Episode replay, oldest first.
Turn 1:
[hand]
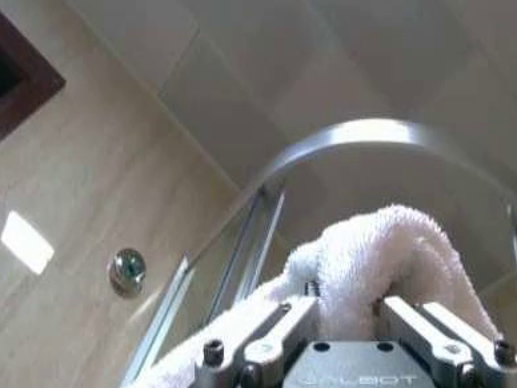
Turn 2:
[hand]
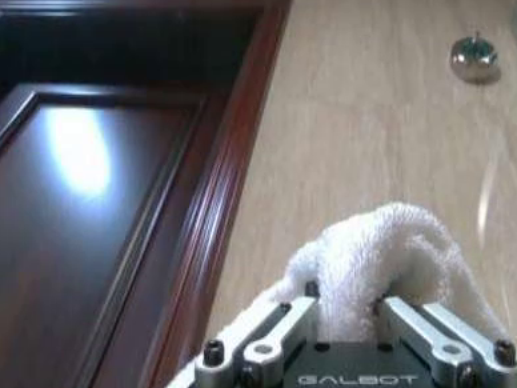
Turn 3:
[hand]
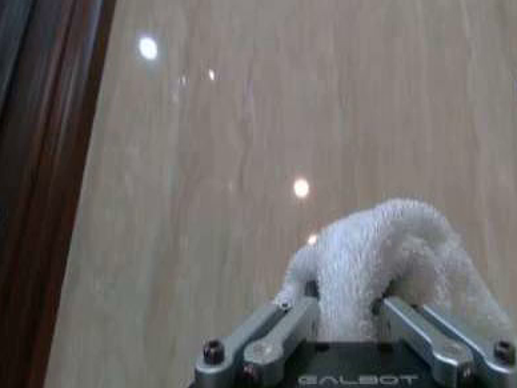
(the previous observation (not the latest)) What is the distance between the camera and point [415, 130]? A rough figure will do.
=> 0.7 m.
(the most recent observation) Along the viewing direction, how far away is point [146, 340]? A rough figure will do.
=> 0.4 m.
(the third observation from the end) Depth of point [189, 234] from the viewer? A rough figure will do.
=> 1.4 m.
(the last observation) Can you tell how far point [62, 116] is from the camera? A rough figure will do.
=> 0.4 m.
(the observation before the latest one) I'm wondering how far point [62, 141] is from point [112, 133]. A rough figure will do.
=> 0.1 m.
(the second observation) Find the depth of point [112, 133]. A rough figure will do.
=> 1.0 m.
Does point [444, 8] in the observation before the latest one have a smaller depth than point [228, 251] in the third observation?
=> No.
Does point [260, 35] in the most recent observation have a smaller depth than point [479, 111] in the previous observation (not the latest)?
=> Yes.
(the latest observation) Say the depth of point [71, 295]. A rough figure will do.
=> 0.4 m.
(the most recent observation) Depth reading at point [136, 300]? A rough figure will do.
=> 0.4 m.
